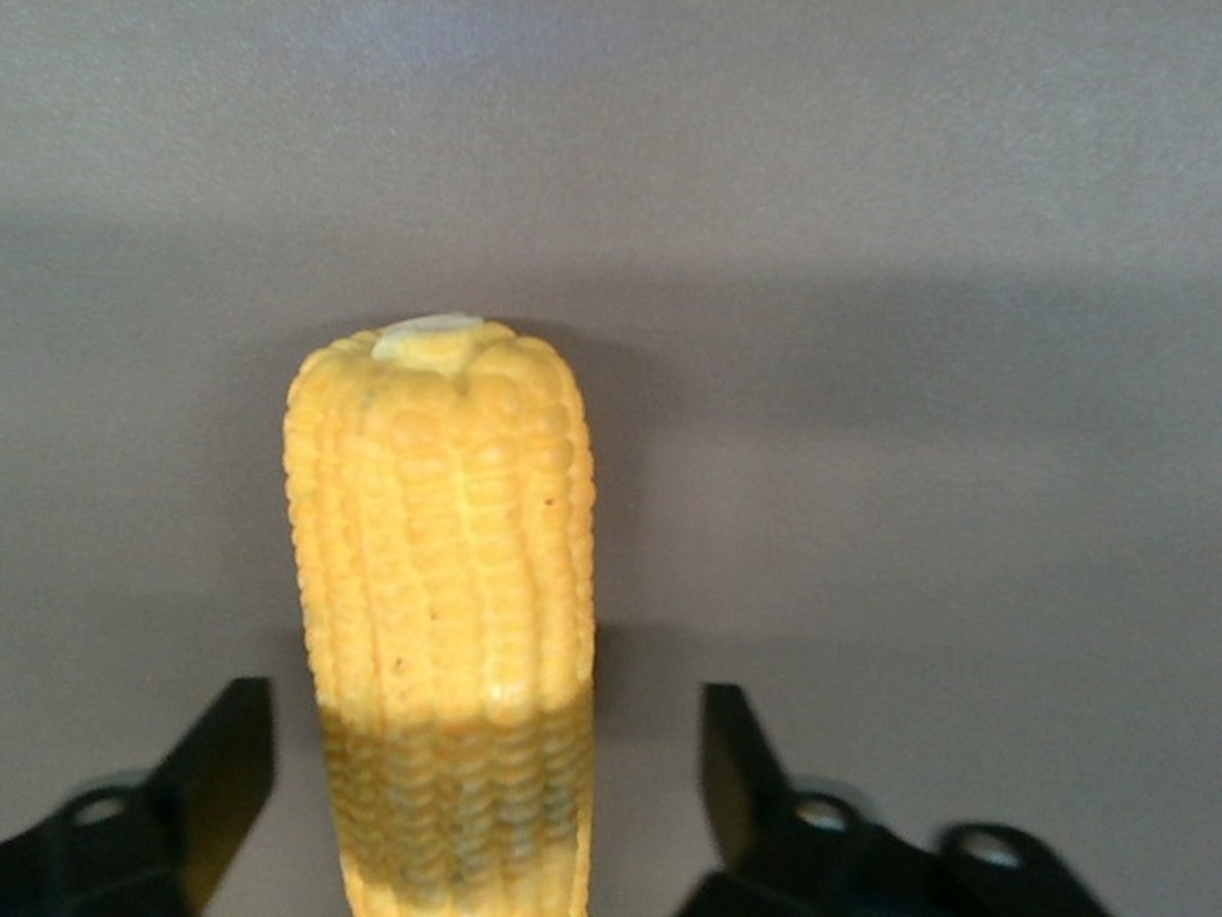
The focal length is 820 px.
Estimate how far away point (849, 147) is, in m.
0.148
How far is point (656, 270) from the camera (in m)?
0.154
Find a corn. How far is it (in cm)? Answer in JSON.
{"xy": [438, 440], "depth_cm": 11.8}
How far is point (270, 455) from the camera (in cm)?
16.5
